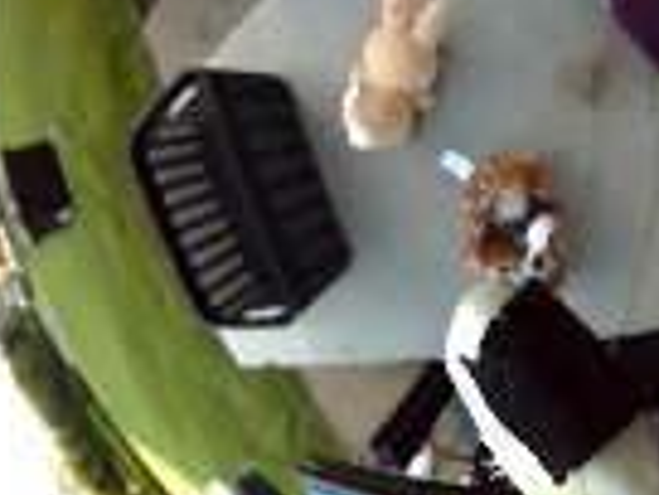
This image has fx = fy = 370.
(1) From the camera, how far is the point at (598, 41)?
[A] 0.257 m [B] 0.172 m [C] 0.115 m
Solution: [A]
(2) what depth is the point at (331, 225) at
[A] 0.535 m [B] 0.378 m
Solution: [A]
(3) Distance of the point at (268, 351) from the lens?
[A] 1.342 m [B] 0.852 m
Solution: [B]
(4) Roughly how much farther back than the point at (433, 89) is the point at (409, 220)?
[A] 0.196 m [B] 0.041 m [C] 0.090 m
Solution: [C]
